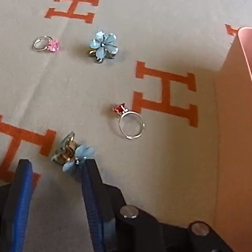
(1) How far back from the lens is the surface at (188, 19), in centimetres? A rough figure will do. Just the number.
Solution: 21
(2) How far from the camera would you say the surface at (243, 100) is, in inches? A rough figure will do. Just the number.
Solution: 5
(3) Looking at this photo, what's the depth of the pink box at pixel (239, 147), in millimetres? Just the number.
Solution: 118
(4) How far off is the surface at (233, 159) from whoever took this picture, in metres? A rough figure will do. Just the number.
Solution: 0.12
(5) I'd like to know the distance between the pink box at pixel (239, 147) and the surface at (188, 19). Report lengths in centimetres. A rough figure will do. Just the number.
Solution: 14
